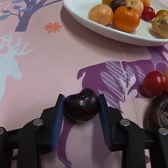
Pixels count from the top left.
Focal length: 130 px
[request] Does the dark plum at column 81, row 107 have a width larger than 2 cm? Answer in JSON.
[reply] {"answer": true}
[request] Which object has the greater depth, the table at column 44, row 58 or the dark plum at column 81, row 107? Answer in JSON.
[reply] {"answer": "table"}
